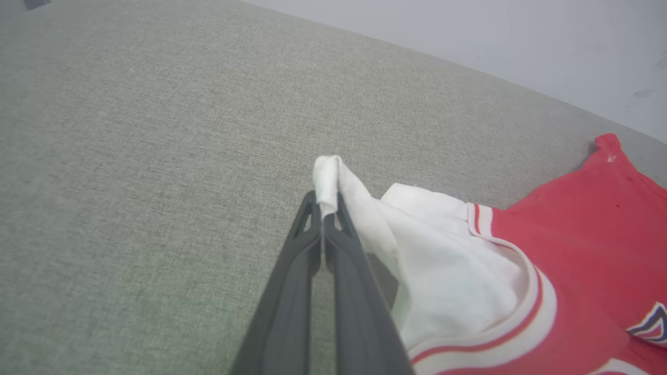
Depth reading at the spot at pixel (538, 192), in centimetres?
21 centimeters.
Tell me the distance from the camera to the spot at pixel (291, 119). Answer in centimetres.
20 centimeters.
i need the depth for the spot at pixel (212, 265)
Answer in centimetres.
13 centimeters.
